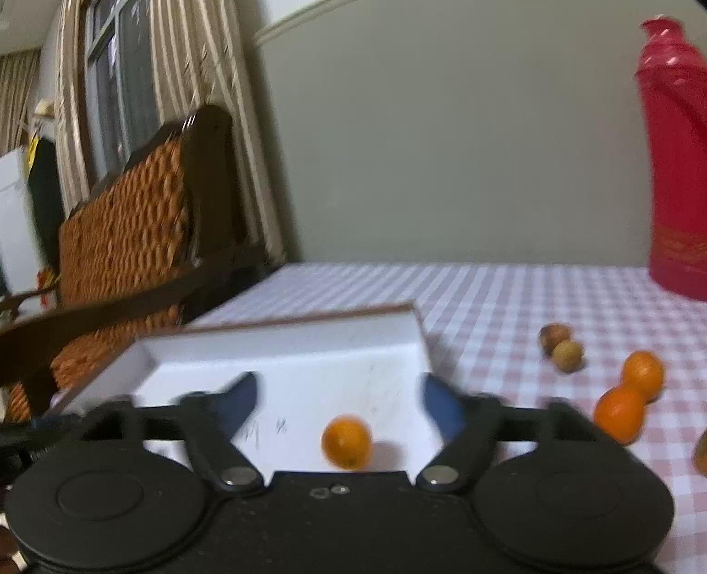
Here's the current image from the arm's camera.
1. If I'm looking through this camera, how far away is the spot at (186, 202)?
61.6 cm.
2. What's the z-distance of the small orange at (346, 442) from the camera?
15.4 cm.
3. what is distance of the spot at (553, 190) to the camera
45.0 cm.
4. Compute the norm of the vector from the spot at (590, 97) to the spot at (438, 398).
52.7 cm.
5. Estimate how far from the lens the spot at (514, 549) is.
3.5 cm.
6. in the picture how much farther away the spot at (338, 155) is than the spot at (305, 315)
29.2 cm.
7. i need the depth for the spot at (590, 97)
36.1 cm.
